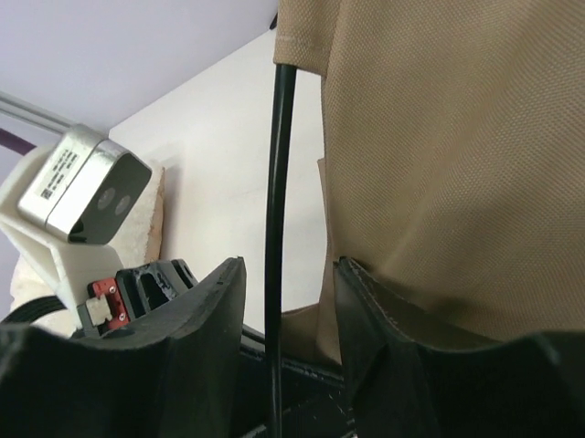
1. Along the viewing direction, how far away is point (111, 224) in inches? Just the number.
6.2
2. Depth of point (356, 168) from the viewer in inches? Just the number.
4.8
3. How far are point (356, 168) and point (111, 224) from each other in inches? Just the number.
4.3
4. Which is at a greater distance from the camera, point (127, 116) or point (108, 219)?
point (127, 116)
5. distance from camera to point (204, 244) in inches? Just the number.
19.5
